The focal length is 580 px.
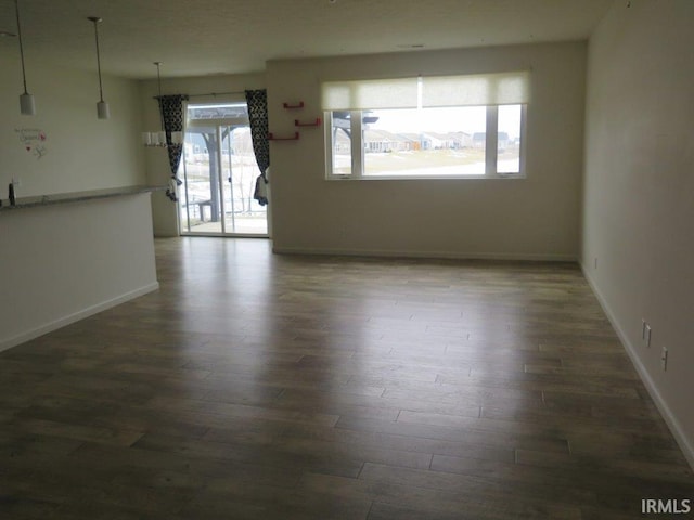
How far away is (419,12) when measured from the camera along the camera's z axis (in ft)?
17.3

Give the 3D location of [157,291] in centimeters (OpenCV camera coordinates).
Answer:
(-195, 33, 604)

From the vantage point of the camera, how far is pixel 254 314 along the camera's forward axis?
5137 millimetres

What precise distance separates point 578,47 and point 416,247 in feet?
10.2

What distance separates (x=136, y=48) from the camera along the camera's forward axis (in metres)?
6.84

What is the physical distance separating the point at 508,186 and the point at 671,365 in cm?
478

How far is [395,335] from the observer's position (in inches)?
177

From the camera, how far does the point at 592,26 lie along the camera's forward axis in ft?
20.0

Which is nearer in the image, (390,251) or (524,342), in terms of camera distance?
(524,342)

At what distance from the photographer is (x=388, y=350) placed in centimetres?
414

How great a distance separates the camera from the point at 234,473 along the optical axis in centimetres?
256

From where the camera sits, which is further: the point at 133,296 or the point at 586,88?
the point at 586,88

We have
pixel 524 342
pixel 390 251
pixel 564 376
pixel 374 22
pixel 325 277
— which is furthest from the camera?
pixel 390 251

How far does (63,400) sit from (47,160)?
5615 mm

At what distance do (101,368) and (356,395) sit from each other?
1.75 metres

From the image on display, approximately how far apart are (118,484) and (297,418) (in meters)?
0.93

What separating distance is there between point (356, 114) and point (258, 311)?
3.77 metres

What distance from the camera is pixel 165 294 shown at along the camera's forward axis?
19.5 feet

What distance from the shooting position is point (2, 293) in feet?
13.9

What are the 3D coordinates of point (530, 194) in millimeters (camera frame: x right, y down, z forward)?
(2320, -828, 7375)

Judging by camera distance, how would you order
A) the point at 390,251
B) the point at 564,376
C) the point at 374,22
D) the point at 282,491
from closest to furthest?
the point at 282,491, the point at 564,376, the point at 374,22, the point at 390,251

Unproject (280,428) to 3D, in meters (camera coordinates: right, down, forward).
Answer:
(-0.34, 0.86, 2.97)

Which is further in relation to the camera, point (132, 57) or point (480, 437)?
point (132, 57)
